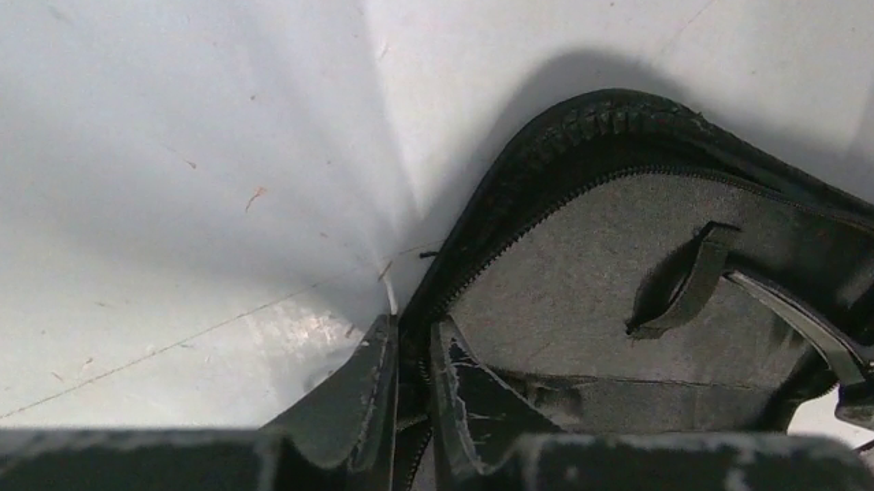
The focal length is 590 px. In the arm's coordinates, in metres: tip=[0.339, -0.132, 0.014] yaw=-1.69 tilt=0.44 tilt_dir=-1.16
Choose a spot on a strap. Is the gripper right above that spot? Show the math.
Strap: at (718, 235)
Where the gripper would land: (410, 315)
Offset right in the image ~ 0.094 m
Offset up in the image ~ 0.004 m
Image right, in the arm's axes = (cos(yaw), sin(yaw)) = (cos(-1.69), sin(-1.69)) = (-0.119, -0.993)
Image up, in the arm's axes = (-sin(yaw), cos(yaw)) = (0.993, -0.119)
Move = offset right * image right + offset up * image up = 0.094 * (-0.119, -0.993) + 0.004 * (0.993, -0.119) = (-0.007, -0.094) m
Goal = tip + move = (0.339, -0.132) + (-0.007, -0.094) = (0.332, -0.226) m
Distance to move = sqrt((-0.007)**2 + (-0.094)**2) = 0.094 m
Lined up (within 0.02 m)? 0.094 >= 0.02, so no
